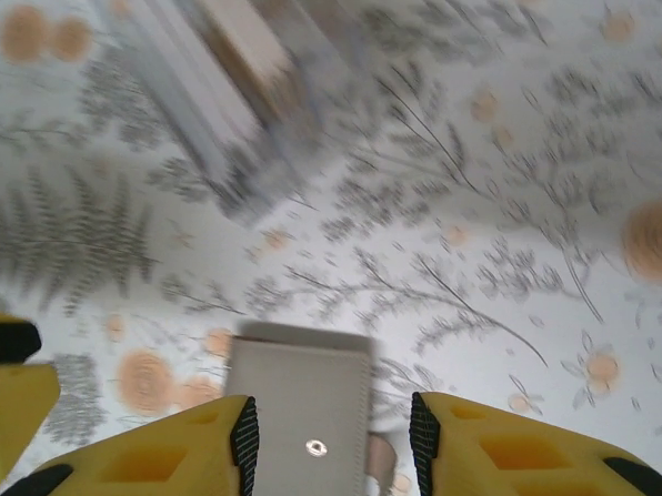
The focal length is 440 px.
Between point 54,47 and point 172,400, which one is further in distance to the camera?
point 54,47

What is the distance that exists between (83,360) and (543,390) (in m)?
0.272

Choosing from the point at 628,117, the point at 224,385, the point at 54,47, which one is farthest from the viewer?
the point at 54,47

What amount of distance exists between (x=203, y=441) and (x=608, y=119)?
0.741 ft

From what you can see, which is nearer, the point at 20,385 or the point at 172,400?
the point at 20,385

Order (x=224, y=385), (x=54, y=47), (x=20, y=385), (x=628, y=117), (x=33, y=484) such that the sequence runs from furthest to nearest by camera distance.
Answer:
1. (x=54, y=47)
2. (x=224, y=385)
3. (x=628, y=117)
4. (x=20, y=385)
5. (x=33, y=484)

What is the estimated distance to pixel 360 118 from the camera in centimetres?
23.6

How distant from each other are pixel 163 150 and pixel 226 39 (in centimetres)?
13.1

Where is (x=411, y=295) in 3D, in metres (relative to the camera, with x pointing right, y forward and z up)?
(0.042, 0.228, -0.025)

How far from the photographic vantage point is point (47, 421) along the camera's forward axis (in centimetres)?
28.4

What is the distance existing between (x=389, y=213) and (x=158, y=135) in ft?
0.496

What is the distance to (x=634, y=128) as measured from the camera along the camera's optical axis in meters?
0.204

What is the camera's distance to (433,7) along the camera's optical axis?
0.227 metres

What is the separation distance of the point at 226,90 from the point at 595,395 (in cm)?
21.8

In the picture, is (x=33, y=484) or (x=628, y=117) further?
(x=628, y=117)

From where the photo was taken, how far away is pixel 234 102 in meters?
0.170

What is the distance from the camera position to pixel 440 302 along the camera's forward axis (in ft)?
0.736

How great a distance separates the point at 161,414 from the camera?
0.263 meters

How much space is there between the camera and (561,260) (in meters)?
0.211

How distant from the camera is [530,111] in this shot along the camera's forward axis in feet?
0.707

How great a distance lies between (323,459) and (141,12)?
0.230m

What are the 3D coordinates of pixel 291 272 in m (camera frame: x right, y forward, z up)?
(-0.022, 0.244, -0.014)

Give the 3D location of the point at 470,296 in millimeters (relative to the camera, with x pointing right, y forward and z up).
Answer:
(71, 221, -25)
